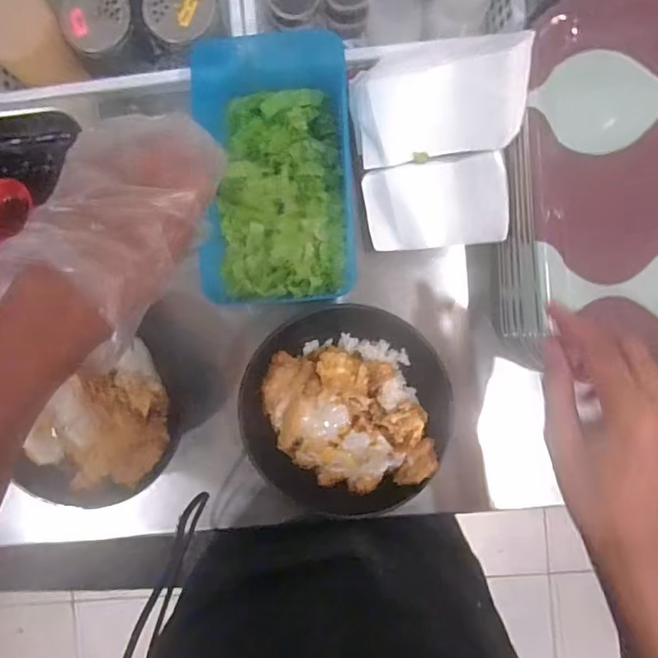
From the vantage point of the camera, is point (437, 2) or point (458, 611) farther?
point (458, 611)

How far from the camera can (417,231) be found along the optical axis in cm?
47.4

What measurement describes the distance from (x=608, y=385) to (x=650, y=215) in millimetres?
230

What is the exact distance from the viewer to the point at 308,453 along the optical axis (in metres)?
0.461

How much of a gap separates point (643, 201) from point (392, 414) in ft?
0.930

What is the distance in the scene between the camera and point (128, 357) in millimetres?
482

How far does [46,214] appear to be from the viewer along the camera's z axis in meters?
0.263

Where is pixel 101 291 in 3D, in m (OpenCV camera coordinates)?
(-0.115, -0.018, 0.262)

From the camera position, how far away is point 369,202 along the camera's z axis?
478 millimetres

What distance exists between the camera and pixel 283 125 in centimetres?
50.2

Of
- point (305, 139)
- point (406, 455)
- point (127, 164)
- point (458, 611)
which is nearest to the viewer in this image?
point (127, 164)

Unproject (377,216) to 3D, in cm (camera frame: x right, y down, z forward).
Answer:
(4.3, -9.9, 47.9)

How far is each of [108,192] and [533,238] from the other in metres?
0.324

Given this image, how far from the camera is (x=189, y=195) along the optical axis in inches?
11.63

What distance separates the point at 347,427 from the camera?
45.0 centimetres

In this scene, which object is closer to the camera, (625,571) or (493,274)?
(625,571)

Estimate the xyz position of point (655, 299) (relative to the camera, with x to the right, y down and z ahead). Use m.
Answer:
(0.269, -0.023, 0.448)

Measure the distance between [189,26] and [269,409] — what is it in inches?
13.46

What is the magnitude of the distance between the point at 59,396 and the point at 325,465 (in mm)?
248

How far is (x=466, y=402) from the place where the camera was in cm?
54.1

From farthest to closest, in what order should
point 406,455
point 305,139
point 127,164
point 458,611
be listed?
1. point 458,611
2. point 305,139
3. point 406,455
4. point 127,164

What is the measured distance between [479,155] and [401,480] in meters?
0.278

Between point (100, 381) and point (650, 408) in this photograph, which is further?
point (100, 381)
